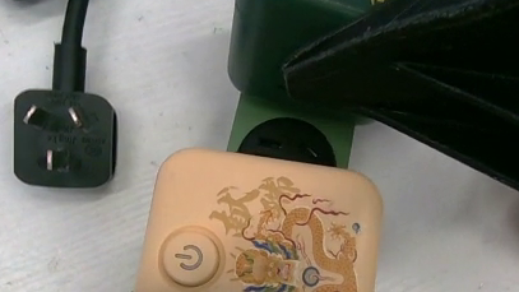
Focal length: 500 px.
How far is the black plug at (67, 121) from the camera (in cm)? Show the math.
Physical size ≈ 3.5 cm
Edges: (14, 121), (116, 121)
Apparent size = 116 − 14 = 102 px
Distance from the camera = focal length × physical size / apparent size = 500 × 3.5 / 102 = 17.2 cm
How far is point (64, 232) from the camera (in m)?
0.192
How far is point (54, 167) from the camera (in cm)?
17.4
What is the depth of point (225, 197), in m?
0.118
